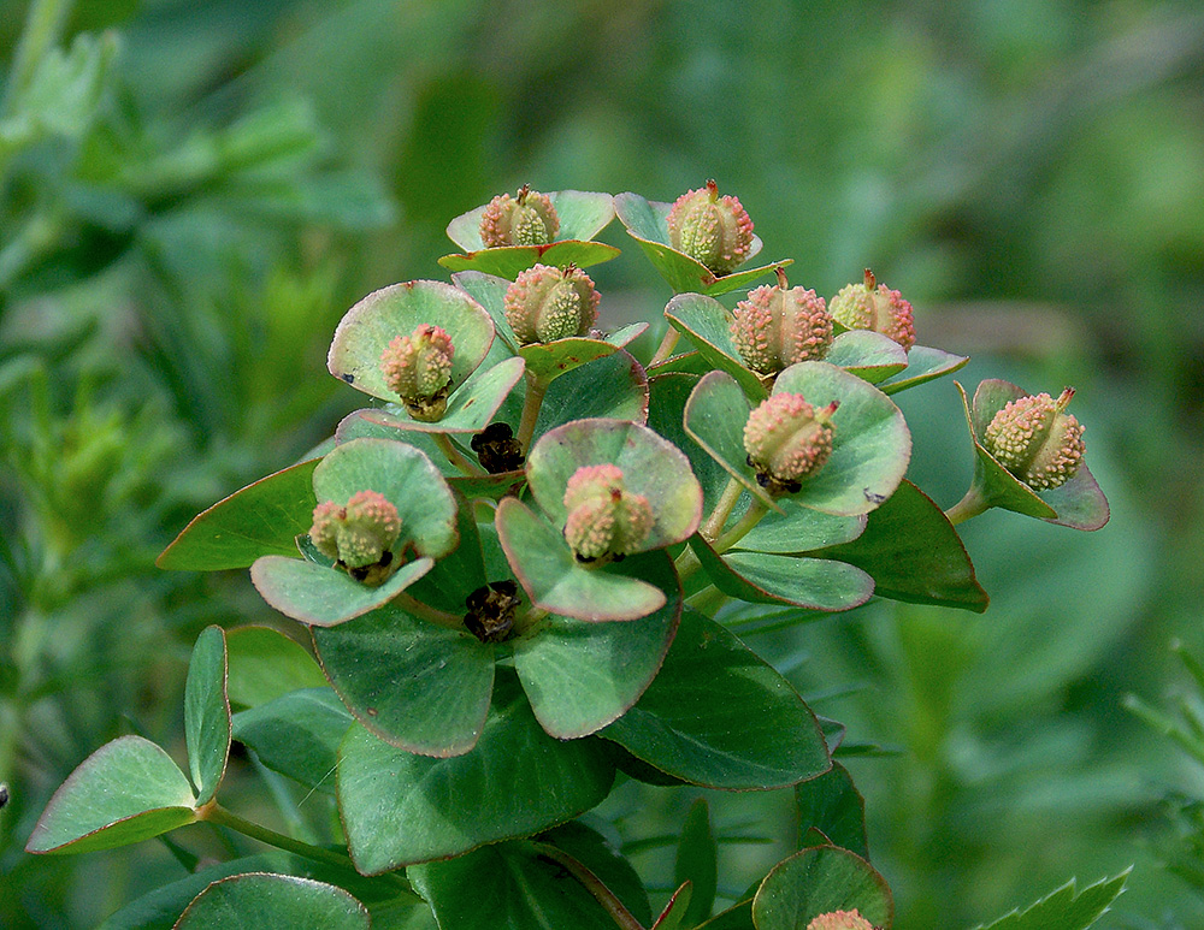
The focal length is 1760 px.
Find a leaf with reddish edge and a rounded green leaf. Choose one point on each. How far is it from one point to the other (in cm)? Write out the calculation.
Leaf with reddish edge: at (723, 716), depth ≈ 8.0 cm
Rounded green leaf: at (464, 789), depth ≈ 7.6 cm
Difference across the image ≈ 1.2 cm
Depth difference = 8.0 − 7.6 = 0.4 cm
Straight-line distance = √(difference across the image² + depth difference²) = √(1.2² + 0.4²) = 1.3 cm
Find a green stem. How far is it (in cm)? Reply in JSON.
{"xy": [531, 409], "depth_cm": 8.4}
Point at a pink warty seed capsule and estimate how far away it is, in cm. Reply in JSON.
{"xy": [781, 326], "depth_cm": 8.0}
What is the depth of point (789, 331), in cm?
8.0
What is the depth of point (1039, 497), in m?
0.082
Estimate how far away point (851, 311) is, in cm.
8.7
